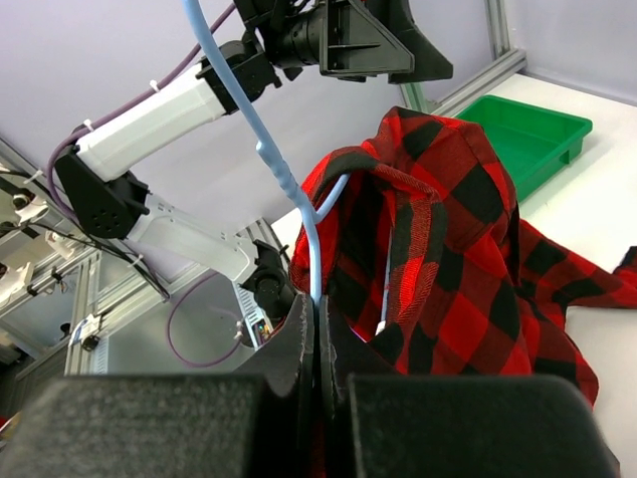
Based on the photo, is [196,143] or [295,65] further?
[196,143]

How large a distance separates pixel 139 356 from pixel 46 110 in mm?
518

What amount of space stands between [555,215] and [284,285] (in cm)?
46.9

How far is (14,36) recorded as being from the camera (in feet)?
2.039

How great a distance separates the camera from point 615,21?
69.8 centimetres

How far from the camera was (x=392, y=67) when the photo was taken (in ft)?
1.144

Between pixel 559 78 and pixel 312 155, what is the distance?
58.8cm

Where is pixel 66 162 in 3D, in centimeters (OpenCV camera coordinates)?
(-29.1, -8.9, 45.3)

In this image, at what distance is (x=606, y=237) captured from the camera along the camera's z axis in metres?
0.583

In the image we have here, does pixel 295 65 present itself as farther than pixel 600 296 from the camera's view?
No

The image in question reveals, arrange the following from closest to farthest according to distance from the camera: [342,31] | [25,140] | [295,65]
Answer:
[342,31] < [295,65] < [25,140]

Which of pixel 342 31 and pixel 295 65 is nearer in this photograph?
pixel 342 31

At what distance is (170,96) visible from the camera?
1.479 feet

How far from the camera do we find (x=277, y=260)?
681 mm

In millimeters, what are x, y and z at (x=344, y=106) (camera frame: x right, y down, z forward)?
(57, -294, 877)

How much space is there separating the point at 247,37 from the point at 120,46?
1.197 feet

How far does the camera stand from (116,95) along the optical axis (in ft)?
2.346

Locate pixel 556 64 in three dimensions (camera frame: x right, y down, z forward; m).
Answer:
(0.530, -0.389, 0.866)

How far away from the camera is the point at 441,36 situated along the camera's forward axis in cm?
89.9

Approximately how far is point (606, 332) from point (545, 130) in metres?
0.416

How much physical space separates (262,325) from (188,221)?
0.913 feet

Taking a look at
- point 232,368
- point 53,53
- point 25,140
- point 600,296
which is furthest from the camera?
point 25,140

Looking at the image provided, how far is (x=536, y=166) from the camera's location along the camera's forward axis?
65.3cm
